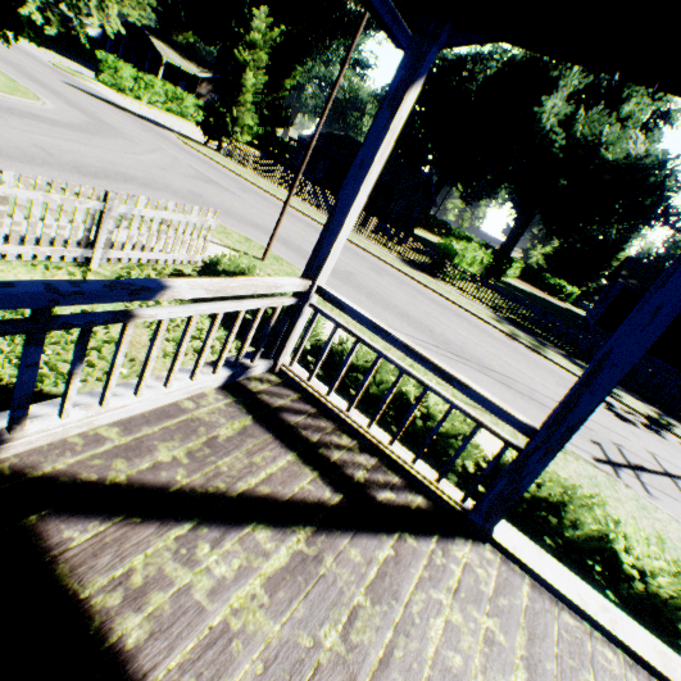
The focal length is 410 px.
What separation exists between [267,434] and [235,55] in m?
29.7

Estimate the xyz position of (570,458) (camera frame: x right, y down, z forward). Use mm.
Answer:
(4680, 2400, 8689)

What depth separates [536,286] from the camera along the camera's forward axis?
58444 mm

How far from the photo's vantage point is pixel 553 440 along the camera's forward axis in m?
3.25

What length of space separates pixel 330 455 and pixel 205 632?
5.76ft

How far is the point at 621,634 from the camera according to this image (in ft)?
10.9

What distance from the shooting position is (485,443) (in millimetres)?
7483

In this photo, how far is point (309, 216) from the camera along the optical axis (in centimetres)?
2139

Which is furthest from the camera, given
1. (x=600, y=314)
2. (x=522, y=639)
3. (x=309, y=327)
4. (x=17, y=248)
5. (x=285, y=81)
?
(x=285, y=81)

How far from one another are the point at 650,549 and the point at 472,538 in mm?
3296

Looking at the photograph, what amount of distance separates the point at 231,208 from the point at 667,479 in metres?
15.4

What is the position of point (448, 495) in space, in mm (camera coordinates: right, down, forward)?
(952, 1376, 3749)

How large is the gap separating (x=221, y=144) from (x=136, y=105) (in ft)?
31.0

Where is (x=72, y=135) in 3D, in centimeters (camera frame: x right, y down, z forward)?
(-923, -707, 1351)

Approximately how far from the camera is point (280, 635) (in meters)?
2.18

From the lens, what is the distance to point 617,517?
5.59 metres

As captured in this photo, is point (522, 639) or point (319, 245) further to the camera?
point (319, 245)

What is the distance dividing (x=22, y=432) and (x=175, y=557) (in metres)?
1.12

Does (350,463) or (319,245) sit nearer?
(350,463)

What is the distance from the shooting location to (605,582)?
5.13 m

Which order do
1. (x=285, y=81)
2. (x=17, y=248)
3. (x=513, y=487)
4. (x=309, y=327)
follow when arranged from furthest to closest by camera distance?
(x=285, y=81) > (x=17, y=248) > (x=309, y=327) > (x=513, y=487)

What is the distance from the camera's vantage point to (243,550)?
2.48m
